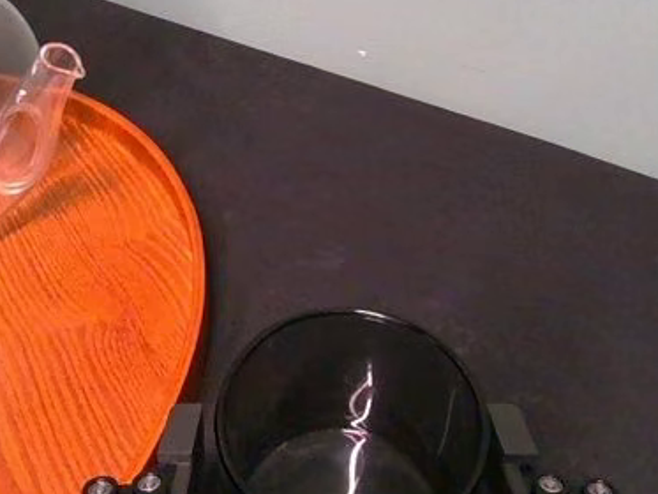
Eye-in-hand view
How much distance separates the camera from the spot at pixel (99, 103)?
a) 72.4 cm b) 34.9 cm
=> b) 34.9 cm
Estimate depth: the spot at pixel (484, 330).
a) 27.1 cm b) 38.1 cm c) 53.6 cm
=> a) 27.1 cm
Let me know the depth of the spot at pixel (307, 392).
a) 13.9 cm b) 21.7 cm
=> b) 21.7 cm
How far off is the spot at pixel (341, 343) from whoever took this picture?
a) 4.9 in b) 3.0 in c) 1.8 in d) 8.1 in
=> d) 8.1 in
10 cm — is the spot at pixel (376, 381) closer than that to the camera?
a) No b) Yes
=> a) No
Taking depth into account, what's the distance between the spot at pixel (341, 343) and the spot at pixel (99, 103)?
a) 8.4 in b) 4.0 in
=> a) 8.4 in
